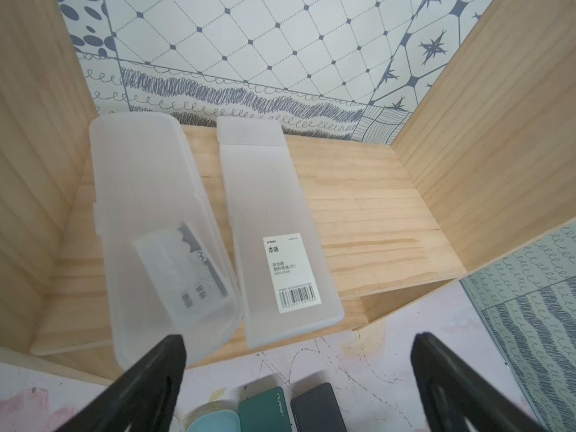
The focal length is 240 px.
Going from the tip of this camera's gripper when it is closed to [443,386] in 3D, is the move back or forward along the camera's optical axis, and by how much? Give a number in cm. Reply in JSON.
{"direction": "back", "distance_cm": 1.8}

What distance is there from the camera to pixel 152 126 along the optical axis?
0.233m

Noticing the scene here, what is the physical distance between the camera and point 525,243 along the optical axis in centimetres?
21.7

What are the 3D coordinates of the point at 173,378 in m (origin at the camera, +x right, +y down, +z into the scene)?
(-0.041, 0.055, 0.090)

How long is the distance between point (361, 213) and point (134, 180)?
220 millimetres

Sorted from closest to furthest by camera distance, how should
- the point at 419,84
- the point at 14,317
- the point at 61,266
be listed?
1. the point at 14,317
2. the point at 61,266
3. the point at 419,84

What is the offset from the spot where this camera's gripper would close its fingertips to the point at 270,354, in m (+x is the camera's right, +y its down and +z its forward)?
(-0.034, 0.178, 0.335)

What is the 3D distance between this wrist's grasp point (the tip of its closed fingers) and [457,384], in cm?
5.3

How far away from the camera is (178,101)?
39.6 cm

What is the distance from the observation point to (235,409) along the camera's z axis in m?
0.379

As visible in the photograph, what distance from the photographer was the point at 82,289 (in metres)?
0.165

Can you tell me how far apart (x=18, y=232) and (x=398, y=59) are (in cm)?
51.0

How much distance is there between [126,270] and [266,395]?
0.319m

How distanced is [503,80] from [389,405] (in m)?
0.491

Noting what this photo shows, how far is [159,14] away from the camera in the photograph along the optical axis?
0.304 m

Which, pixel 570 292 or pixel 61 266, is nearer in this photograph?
pixel 61 266

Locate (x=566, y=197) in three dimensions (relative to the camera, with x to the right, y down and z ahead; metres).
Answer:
(0.229, -0.014, 0.188)

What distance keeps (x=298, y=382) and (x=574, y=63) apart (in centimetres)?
49.5

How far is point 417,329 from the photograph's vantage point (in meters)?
0.529

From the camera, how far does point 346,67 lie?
1.320ft

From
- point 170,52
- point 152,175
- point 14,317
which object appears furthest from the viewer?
point 170,52

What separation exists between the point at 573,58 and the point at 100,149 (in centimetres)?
38.8

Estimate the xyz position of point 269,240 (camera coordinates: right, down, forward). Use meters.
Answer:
(-0.014, 0.018, 0.191)

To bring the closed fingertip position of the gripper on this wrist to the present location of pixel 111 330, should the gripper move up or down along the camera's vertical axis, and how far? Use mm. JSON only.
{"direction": "down", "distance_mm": 19}

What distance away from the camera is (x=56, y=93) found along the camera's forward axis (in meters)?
0.173

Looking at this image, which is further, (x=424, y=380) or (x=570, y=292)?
(x=570, y=292)
